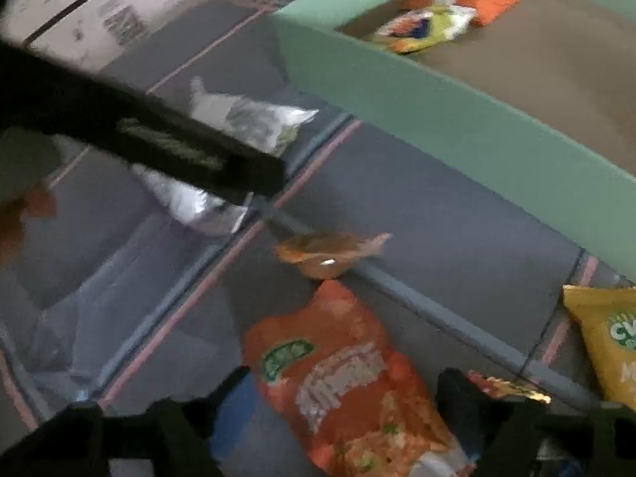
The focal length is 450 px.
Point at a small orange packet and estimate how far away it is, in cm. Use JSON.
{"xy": [328, 248], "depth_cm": 20.2}
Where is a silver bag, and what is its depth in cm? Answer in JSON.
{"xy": [239, 120], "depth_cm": 21.9}
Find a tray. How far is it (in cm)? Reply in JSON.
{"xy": [478, 131], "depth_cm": 20.0}
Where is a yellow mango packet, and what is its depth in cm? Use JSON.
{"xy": [634, 360], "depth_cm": 16.0}
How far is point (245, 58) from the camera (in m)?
0.309
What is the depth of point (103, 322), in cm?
21.6
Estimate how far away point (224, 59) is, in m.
0.312
